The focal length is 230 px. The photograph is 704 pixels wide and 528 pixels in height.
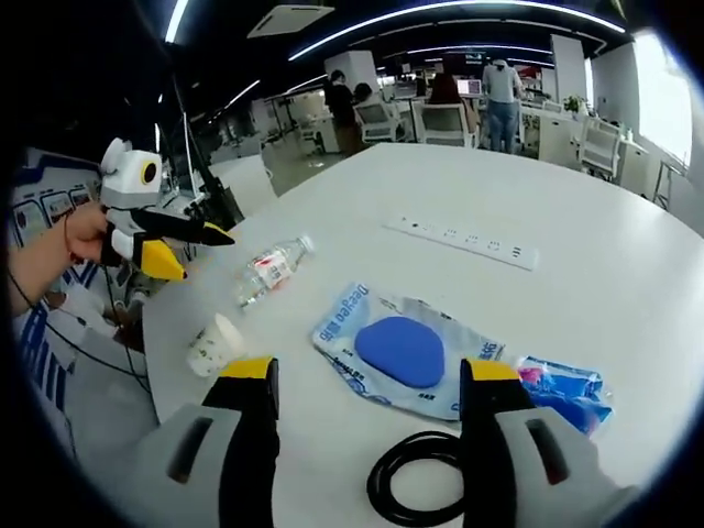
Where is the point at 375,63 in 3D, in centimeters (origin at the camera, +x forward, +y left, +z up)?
(404.3, -25.2, 447.7)

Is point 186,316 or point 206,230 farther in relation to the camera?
point 186,316

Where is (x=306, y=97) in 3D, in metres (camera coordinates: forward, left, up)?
(4.395, 1.366, 3.689)

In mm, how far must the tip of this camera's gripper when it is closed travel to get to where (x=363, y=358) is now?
136

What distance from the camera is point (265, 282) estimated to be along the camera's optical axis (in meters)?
0.357

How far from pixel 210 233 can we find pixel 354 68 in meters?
5.594

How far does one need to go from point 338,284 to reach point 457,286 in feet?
0.593

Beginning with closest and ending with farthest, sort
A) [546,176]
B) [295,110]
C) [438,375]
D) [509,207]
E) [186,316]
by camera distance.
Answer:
1. [438,375]
2. [186,316]
3. [509,207]
4. [546,176]
5. [295,110]

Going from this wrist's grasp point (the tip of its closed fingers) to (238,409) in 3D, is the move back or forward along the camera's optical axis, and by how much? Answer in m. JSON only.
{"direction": "back", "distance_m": 0.073}

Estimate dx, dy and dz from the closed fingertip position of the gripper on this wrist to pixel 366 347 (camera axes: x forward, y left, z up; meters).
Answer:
(0.129, 0.009, -0.052)

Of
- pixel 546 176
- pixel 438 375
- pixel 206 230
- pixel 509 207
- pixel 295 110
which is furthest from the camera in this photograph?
pixel 295 110

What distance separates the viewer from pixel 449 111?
5.250 feet

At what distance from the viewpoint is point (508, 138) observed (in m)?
1.968

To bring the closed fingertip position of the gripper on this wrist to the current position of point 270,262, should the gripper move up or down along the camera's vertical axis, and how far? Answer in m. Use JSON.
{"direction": "up", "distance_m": 0.044}

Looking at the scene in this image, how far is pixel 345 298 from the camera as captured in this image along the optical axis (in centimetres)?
29.7

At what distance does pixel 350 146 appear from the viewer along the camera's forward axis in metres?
3.461

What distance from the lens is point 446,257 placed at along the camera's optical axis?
359mm

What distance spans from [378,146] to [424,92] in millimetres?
2793

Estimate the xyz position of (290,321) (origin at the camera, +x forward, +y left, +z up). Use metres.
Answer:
(0.322, 0.109, -0.099)

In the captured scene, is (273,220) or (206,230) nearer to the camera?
(206,230)

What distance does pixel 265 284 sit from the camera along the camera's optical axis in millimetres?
359

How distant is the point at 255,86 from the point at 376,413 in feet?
19.009

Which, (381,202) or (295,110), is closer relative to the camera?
(381,202)

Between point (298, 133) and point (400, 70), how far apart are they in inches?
112.71

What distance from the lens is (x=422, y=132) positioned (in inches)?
77.66

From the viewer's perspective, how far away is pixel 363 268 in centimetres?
38.0

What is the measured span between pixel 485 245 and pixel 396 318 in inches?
8.17
